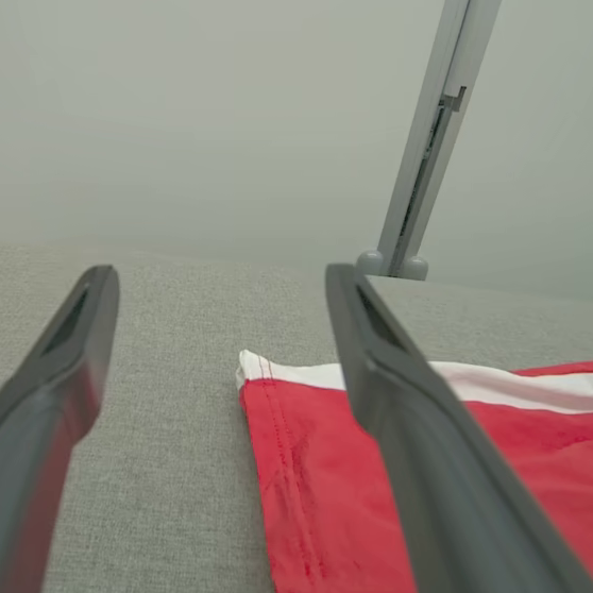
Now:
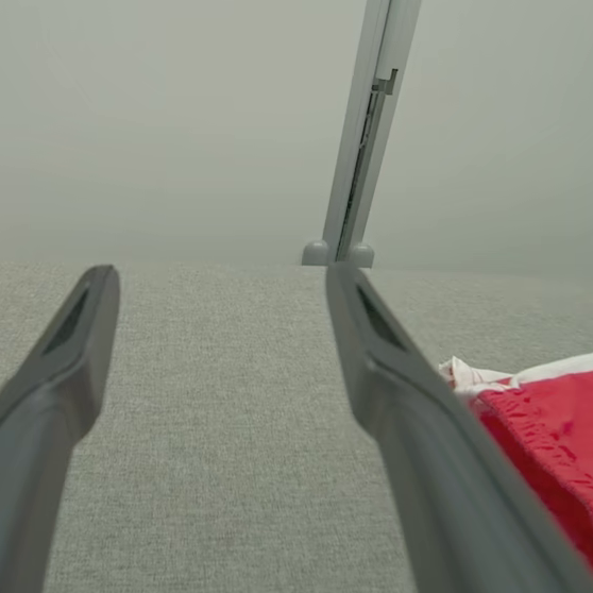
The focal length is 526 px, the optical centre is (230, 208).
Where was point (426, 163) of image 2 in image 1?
[487, 180]
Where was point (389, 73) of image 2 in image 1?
[457, 91]
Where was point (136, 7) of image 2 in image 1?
[213, 16]
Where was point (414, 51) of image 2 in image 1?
[484, 70]
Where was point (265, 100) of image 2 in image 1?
[330, 110]
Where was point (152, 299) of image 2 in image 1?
[224, 295]
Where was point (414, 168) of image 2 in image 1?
[475, 185]
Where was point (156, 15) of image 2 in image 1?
[232, 24]
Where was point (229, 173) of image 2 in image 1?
[289, 179]
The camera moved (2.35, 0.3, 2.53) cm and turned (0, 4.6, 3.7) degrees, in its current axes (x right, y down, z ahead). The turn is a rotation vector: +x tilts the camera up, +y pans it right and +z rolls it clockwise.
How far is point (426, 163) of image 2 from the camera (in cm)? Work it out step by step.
In image 1: (487, 180)
Lens distortion: small
Without the rotation = (487, 180) rotated by (0, -4.6, -3.7) degrees = (434, 166)
Disparity in x = 434 − 426 = 8 px, too small to triangulate
Estimated depth ≈ 74.6 cm
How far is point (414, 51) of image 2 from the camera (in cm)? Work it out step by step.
In image 1: (484, 70)
Lens distortion: small
Without the rotation = (484, 70) rotated by (0, -4.6, -3.7) degrees = (425, 60)
Disparity in x = 425 − 414 = 11 px
Pixels from centre = 425 − 230 = 195 px
Depth = (focal length × move right − pixels from centre × move ahead) / disparity = (526 × 2.35 − 195 × 2.53) / 11 = (1236.1 − 493.35) / 11 = 742.75 / 11 = 67.5 cm
